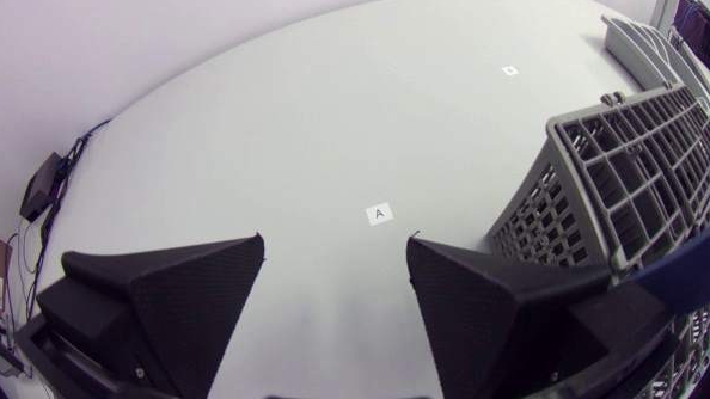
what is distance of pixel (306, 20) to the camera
376 mm
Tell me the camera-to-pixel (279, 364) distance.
164 mm
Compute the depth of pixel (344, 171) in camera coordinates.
228 mm
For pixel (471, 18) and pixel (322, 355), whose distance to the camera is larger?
Pixel (471, 18)
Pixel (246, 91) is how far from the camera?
309 mm
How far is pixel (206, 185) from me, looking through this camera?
249 mm
